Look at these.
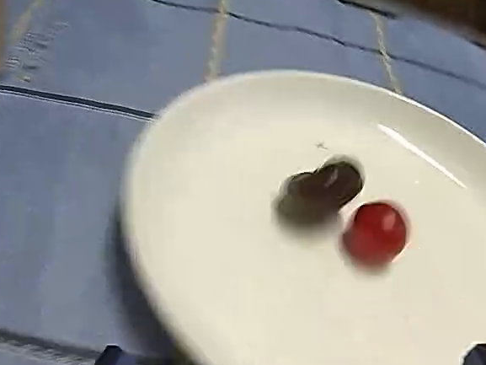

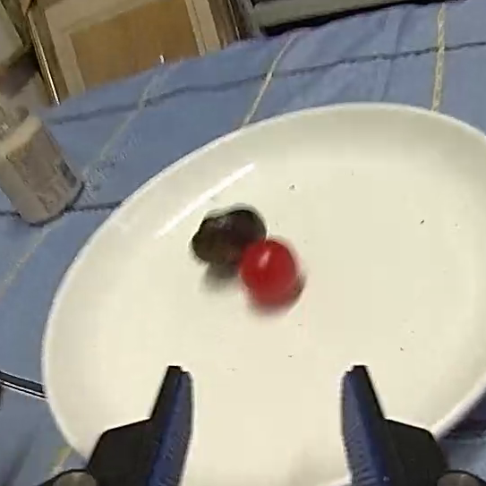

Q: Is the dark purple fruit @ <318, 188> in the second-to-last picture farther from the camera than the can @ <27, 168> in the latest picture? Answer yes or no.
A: No
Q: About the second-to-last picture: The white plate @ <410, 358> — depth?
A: About 0.239 metres
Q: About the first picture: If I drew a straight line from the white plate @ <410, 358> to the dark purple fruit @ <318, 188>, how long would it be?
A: About 0.096 metres
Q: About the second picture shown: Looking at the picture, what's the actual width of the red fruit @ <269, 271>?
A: About 0.030 metres
